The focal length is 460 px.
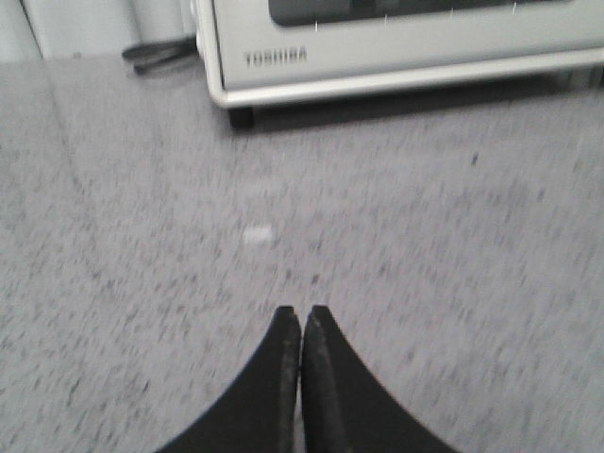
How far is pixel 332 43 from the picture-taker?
12.02 inches

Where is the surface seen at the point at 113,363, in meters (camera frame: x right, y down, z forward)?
(-0.070, 0.058, 0.175)

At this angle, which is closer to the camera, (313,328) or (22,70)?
(313,328)

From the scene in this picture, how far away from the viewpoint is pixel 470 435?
14.6 cm

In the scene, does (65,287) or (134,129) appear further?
(134,129)

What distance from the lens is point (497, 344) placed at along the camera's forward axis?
17.2cm

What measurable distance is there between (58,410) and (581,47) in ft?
1.253

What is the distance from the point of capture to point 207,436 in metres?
0.063

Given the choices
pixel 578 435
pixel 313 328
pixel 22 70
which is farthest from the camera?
pixel 22 70

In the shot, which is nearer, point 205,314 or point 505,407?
point 505,407

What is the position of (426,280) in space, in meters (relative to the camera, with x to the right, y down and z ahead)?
(0.053, 0.031, 0.201)

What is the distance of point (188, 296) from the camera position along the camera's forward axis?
20.1 centimetres

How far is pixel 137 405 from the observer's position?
160 mm

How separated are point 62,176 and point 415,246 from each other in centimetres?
22.5

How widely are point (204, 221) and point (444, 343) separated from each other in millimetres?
136

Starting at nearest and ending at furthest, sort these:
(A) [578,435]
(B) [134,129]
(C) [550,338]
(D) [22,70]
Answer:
(A) [578,435], (C) [550,338], (B) [134,129], (D) [22,70]

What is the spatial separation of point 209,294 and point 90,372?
0.053m

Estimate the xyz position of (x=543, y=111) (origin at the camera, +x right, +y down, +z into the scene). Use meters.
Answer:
(0.174, -0.069, 0.340)

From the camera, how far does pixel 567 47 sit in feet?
1.103

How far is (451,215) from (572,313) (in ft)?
0.238

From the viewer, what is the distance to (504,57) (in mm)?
330

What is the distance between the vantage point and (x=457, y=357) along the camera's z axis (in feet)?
0.555

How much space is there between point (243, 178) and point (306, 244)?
78 millimetres
